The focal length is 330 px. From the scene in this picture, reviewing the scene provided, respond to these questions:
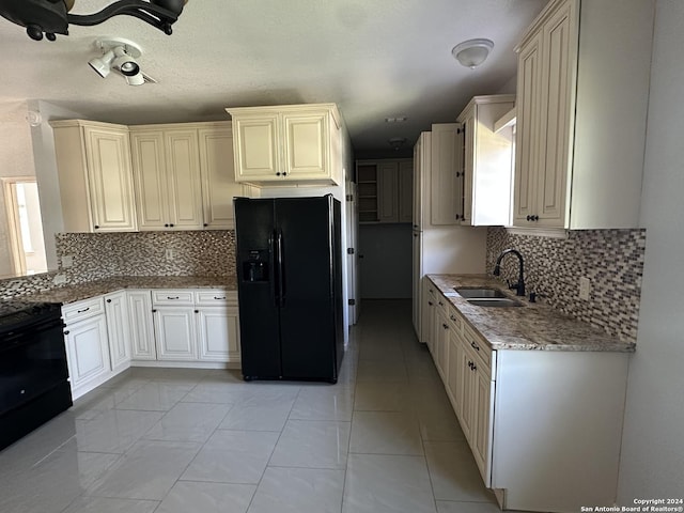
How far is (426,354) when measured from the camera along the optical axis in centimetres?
360

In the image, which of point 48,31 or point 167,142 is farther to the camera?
point 167,142

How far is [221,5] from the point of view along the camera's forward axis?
68.4 inches

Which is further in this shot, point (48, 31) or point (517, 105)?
point (517, 105)

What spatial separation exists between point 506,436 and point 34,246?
5.24 metres

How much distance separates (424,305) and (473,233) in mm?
899

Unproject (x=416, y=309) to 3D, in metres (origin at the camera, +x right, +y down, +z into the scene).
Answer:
(0.91, 0.65, 4.09)

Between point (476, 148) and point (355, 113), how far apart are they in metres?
1.46

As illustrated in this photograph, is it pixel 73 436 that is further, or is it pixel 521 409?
pixel 73 436

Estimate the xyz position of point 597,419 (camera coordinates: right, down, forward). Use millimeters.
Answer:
(1209, 770, 1578)

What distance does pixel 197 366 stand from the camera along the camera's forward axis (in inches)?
133

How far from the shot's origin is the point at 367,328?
177 inches

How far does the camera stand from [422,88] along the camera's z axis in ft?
9.59

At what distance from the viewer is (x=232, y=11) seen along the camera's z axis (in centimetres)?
178

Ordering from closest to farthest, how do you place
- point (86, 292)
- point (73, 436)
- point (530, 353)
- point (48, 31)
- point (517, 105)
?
1. point (48, 31)
2. point (530, 353)
3. point (517, 105)
4. point (73, 436)
5. point (86, 292)

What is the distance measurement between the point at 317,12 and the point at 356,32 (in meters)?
0.30

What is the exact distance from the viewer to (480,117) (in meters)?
2.69

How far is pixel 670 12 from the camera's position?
130 centimetres

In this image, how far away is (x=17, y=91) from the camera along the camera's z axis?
283cm

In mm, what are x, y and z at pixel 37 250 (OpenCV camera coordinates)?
(-3658, -71, 4020)

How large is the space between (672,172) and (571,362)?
89 cm

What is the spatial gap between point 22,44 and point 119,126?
4.51 ft

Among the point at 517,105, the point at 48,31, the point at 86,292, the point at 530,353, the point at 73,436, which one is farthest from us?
the point at 86,292
